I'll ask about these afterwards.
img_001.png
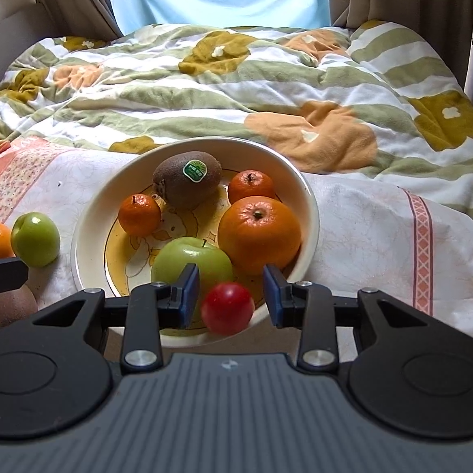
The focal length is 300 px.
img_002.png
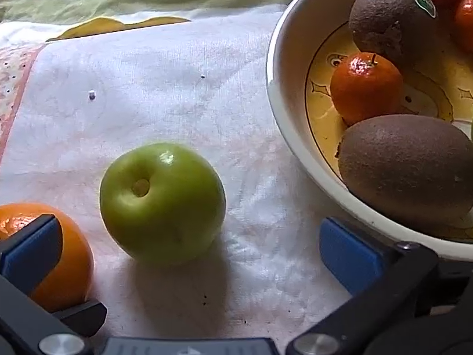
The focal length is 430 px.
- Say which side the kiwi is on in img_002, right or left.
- Right
